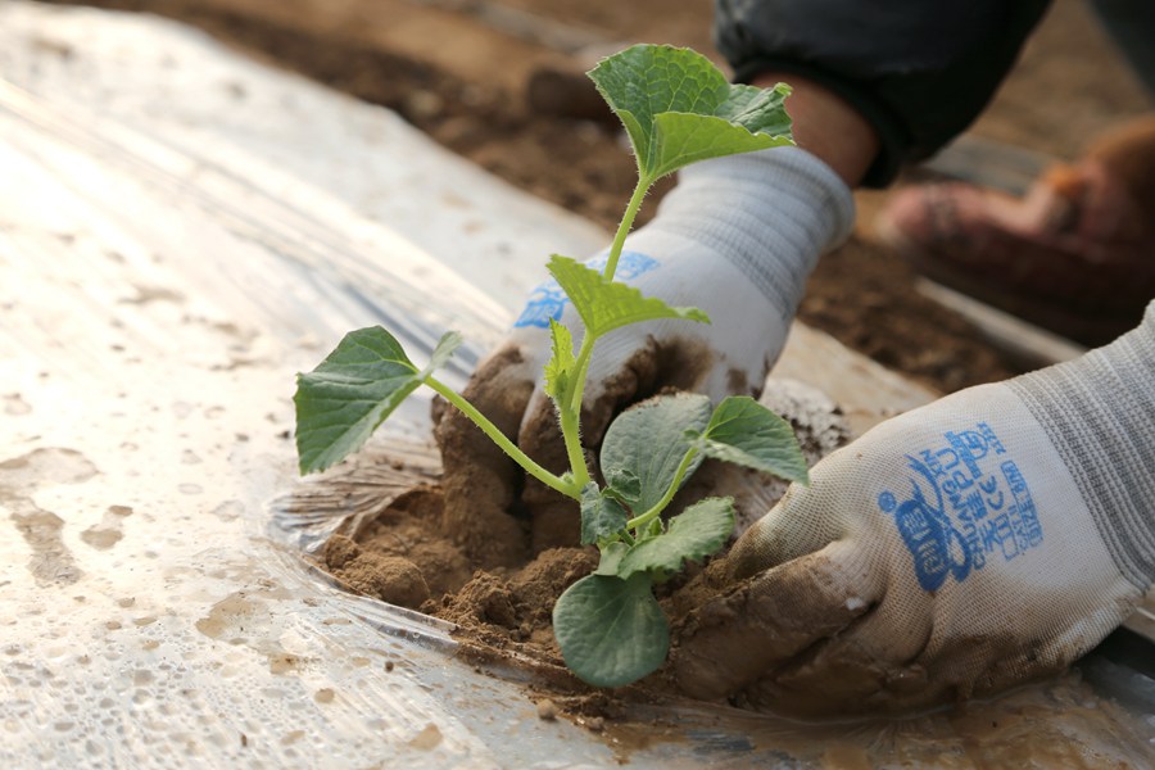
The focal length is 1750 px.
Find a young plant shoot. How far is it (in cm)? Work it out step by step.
Pixel: (648, 430)
Edge pixels: (566, 661), (679, 50)
Size in pixels = √((679 - 566)² + (661 - 50)²) = 621 px
Physical size ≈ 19.4 cm
Distance from the camera = focal length · physical size / size in pixels = 1750 · 19.4 / 621 = 54.7 cm
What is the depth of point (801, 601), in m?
0.55
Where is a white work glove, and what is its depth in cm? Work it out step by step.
Pixel: (676, 263)
Edge pixels: (445, 521), (827, 167)
Size in pixels = √((827 - 445)² + (521 - 167)²) = 521 px
Physical size ≈ 19.6 cm
Distance from the camera = focal length · physical size / size in pixels = 1750 · 19.6 / 521 = 65.8 cm
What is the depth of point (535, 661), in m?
0.58
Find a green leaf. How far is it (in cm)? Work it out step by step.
Pixel: (687, 109)
Edge pixels: (589, 76), (789, 135)
Size in pixels = √((789 - 589)² + (135 - 76)²) = 209 px
Physical size ≈ 6.6 cm
Distance from the camera = focal length · physical size / size in pixels = 1750 · 6.6 / 209 = 55.3 cm
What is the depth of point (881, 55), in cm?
75.4
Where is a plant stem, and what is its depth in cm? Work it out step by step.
Pixel: (587, 349)
Edge pixels: (571, 496), (641, 177)
Size in pixels = √((641 - 571)² + (496 - 177)²) = 327 px
Physical size ≈ 10.5 cm
Distance from the camera = focal length · physical size / size in pixels = 1750 · 10.5 / 327 = 56.2 cm
